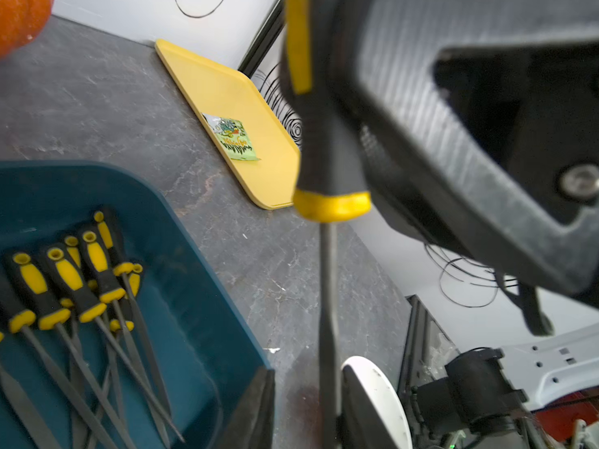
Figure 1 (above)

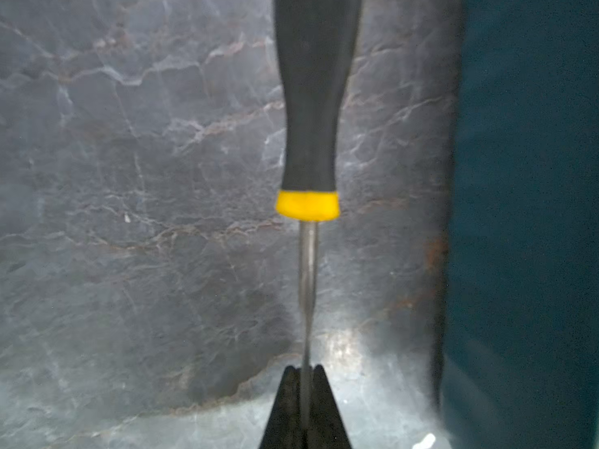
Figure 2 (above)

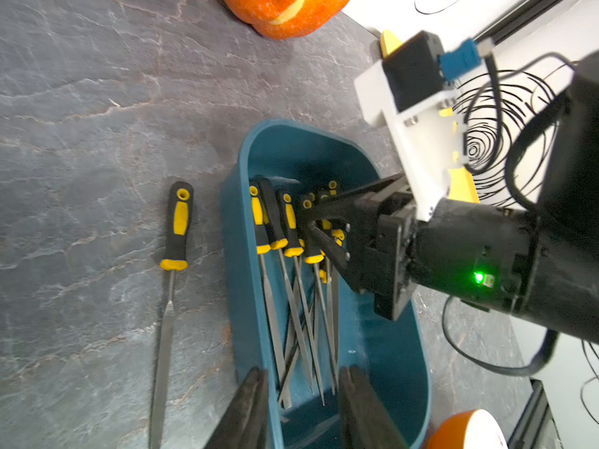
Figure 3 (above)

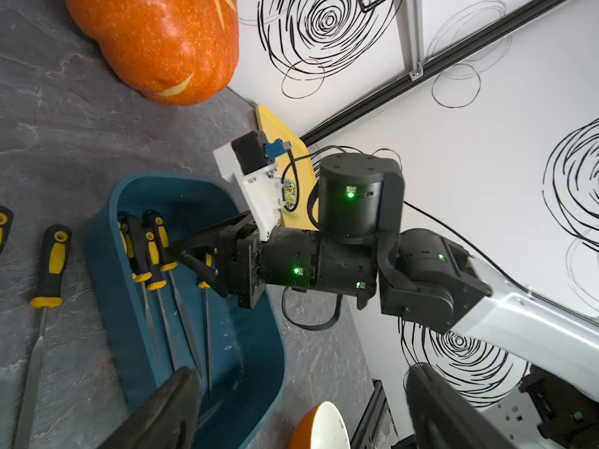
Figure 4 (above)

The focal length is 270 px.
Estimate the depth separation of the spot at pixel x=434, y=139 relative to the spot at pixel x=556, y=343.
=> 20.8 inches
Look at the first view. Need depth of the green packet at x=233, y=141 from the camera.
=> 19.7 inches
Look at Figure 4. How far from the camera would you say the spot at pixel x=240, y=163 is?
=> 9.7 inches
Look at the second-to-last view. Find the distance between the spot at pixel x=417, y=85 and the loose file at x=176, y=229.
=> 6.8 inches
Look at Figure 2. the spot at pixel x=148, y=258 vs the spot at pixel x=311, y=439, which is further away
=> the spot at pixel x=148, y=258
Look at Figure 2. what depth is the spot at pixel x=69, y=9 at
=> 3.4 inches
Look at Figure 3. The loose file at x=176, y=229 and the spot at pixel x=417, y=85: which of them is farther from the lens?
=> the loose file at x=176, y=229
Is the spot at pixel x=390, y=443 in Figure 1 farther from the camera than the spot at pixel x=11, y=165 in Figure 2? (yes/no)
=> no
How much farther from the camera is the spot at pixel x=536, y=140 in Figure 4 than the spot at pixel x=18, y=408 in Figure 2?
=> 22.2 inches
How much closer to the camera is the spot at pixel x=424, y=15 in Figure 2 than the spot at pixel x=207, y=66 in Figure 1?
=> 19.5 inches
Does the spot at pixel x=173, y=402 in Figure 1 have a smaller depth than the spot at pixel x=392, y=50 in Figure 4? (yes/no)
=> yes
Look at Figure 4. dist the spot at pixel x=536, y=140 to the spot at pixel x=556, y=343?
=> 24.5 inches
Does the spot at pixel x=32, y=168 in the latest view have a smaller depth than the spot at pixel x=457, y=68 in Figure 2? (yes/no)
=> no
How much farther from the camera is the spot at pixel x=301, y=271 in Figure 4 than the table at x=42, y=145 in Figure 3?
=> 3.4 inches
